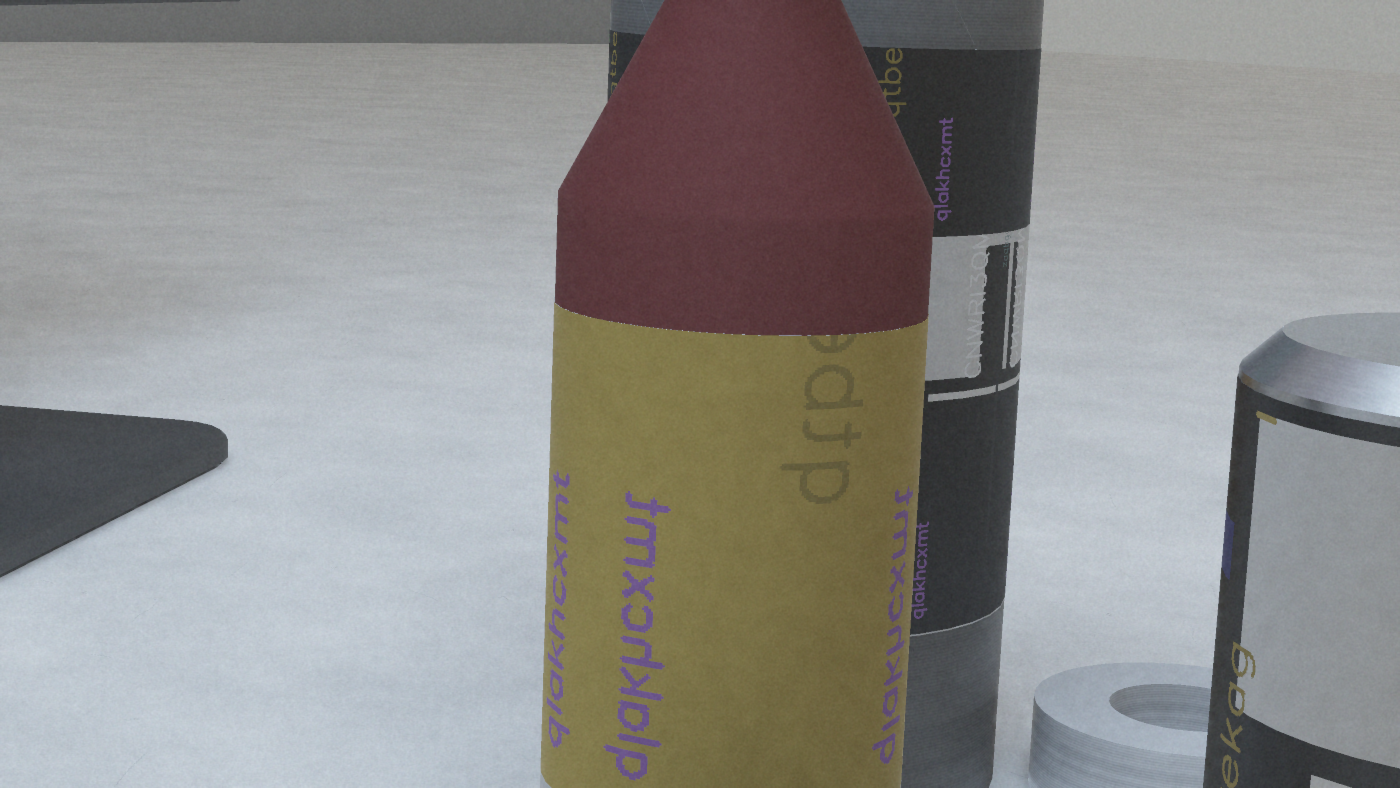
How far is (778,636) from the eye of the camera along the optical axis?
1.241 feet

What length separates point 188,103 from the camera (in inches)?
99.01

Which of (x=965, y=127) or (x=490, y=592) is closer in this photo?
(x=965, y=127)

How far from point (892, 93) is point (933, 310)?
4.3 centimetres

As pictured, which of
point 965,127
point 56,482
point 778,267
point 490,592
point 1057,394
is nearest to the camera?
point 778,267

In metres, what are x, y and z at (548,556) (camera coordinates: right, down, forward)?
(-0.026, 0.028, 0.401)

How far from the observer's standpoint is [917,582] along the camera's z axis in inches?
17.98

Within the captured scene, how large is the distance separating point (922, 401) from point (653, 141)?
0.07m

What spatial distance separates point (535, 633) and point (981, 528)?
0.16m

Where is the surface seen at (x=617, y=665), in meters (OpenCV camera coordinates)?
(-0.014, 0.045, 0.384)

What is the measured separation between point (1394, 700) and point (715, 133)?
0.584 feet

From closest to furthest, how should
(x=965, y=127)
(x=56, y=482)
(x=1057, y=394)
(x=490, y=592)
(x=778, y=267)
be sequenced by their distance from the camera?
(x=778, y=267)
(x=965, y=127)
(x=490, y=592)
(x=56, y=482)
(x=1057, y=394)

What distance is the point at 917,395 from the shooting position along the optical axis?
391 millimetres

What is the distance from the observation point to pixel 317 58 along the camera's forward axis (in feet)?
12.10

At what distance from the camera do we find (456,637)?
22.98 inches

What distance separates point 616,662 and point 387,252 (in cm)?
96.8

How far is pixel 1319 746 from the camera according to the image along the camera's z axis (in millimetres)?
225

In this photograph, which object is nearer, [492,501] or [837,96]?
[837,96]

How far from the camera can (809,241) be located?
0.37 meters

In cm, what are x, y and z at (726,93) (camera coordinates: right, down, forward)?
(0.4, -4.8, 37.1)

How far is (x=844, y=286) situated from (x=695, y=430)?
33 millimetres

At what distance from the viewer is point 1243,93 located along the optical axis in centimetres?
379.7

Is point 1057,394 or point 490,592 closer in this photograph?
point 490,592
